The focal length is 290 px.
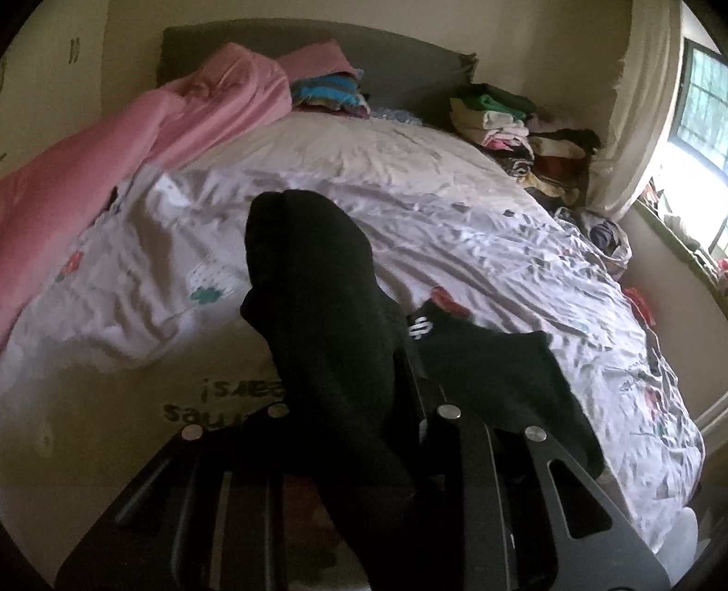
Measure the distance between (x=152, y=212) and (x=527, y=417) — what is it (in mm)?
558

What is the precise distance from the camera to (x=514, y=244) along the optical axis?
53.4cm

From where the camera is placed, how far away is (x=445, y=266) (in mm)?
415

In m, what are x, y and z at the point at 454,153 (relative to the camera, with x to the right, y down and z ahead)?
(0.393, -0.613, 1.094)

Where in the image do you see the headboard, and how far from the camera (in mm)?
[409, 63], 1365 mm

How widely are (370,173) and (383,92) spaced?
1230mm

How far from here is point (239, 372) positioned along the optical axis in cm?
23.2

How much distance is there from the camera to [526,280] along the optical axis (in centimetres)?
45.2

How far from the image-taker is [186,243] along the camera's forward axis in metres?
0.312

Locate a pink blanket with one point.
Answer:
[131,133]

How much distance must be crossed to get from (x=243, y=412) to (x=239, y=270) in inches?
6.67

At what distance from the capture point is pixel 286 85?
40.15 inches

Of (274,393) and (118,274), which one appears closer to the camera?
(274,393)

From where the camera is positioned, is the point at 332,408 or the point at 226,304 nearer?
the point at 332,408

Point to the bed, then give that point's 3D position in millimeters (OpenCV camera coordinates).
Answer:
(456,216), at (188, -160, 546)

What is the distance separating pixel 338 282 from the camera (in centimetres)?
9.7

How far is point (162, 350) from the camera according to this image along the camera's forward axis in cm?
21.5

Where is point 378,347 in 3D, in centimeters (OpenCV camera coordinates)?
(0.5, 1.7, 9.4)

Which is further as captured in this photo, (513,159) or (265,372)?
(513,159)

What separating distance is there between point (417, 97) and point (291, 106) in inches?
35.42
